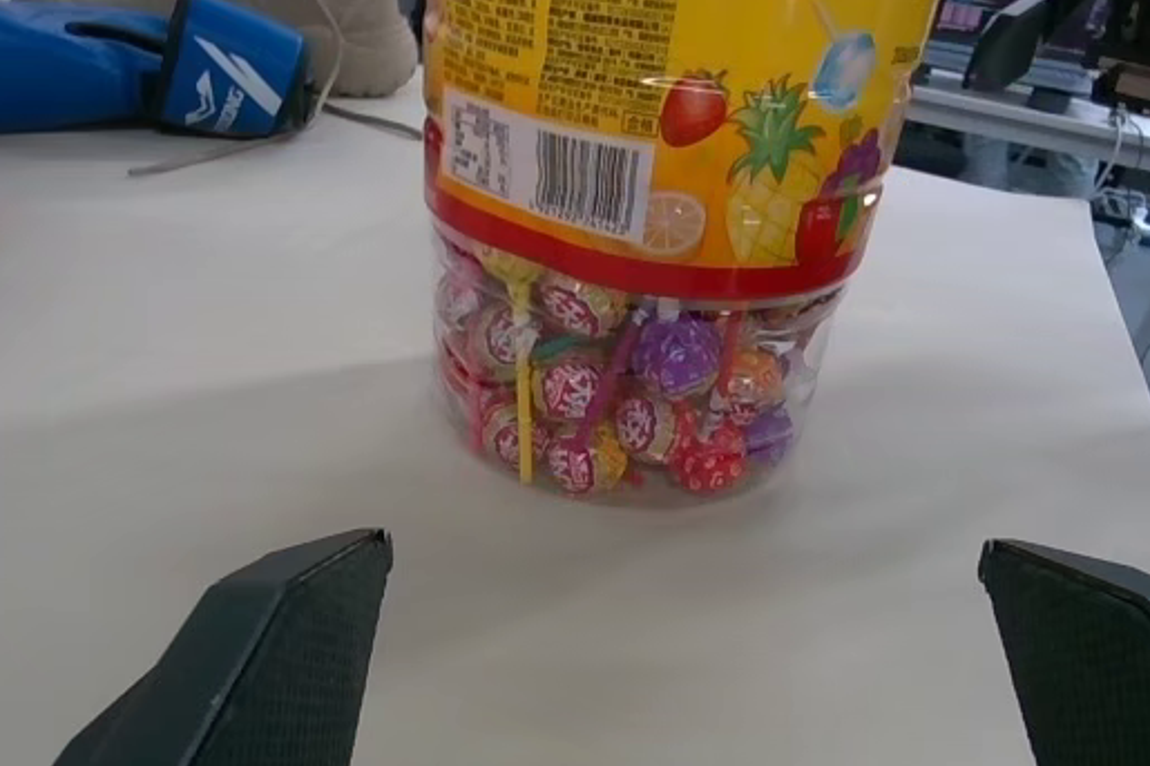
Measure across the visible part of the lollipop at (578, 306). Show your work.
Real size ~ 2.4 cm
Edges: (538, 294), (619, 320)
Size in pixels = sqrt((619 - 538)**2 + (320 - 294)**2) = 85 px
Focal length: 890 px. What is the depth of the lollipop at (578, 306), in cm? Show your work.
Distance = focal length * real size / size in pixels = 890 * 2.4 / 85 = 25.1 cm
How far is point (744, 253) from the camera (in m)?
0.23
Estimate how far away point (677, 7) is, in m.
0.20
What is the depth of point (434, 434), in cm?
30.3
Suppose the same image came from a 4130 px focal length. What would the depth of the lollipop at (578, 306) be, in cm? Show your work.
Distance = focal length * real size / size in pixels = 4130 * 2.4 / 85 = 116.6 cm
